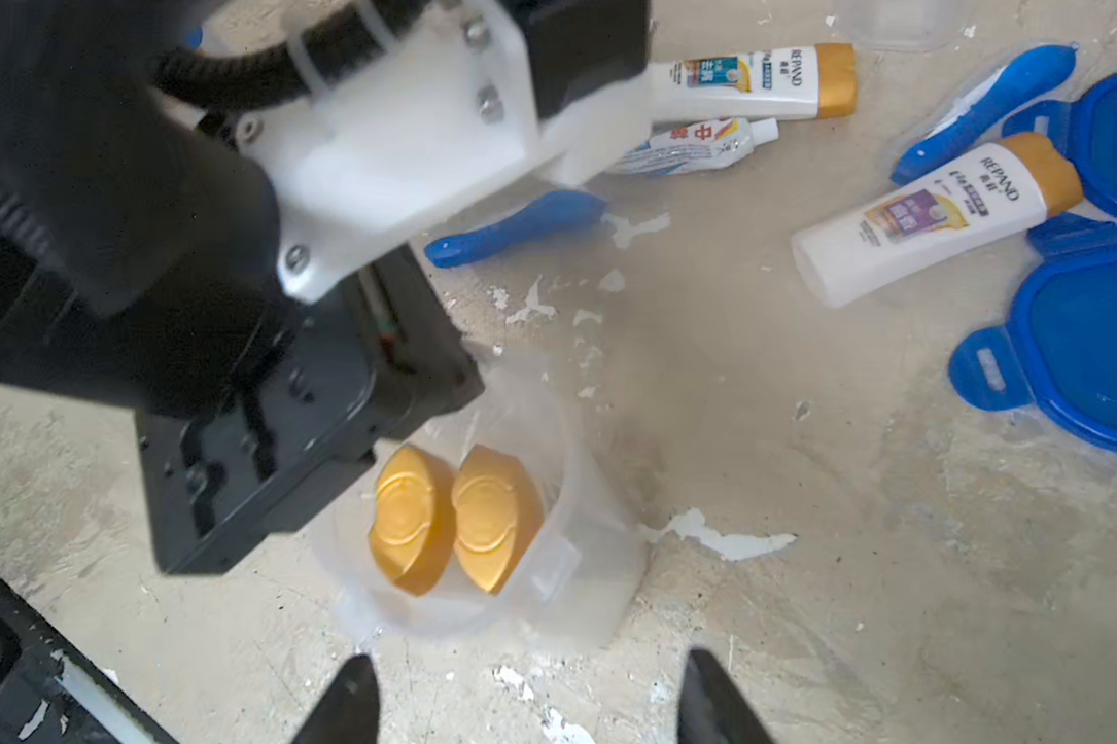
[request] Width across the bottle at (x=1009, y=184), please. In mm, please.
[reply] Around 35 mm, I'd say.
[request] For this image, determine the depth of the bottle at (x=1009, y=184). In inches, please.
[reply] About 12 in.
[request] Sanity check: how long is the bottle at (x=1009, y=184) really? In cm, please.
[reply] It's 12 cm long.
